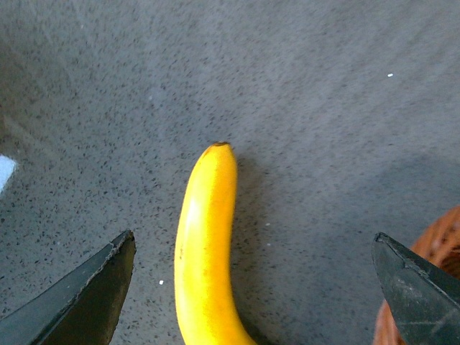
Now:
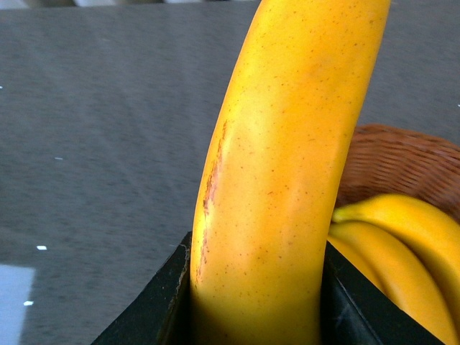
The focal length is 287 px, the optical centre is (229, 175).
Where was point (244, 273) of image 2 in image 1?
moved
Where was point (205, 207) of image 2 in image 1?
moved
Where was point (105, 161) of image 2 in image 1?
[212, 109]
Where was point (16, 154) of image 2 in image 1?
[107, 58]
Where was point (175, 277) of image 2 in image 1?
on the gripper
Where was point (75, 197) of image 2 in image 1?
[169, 140]
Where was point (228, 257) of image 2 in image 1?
moved
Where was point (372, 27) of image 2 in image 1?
moved
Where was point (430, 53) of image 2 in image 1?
out of view
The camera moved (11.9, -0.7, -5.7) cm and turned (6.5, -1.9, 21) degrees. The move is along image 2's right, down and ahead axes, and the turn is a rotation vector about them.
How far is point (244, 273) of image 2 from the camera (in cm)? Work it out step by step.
Same point in image 1: it moved, so can't triangulate
Depth ≈ 6.9 cm
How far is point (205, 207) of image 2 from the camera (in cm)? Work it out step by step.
Same point in image 1: it moved, so can't triangulate
Depth ≈ 7.5 cm
